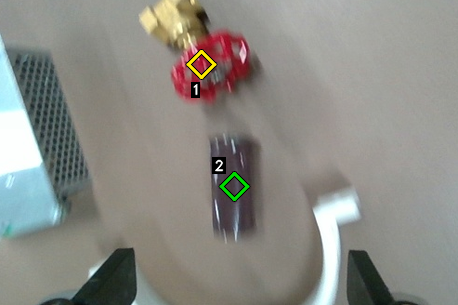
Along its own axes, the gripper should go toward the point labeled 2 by 0.8 centimetres left and 2.4 centimetres up.
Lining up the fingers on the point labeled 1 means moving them 2.5 centimetres left and 9.7 centimetres up.
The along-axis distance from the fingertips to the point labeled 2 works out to 6.3 centimetres.
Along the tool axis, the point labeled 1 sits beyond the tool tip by 4.5 centimetres.
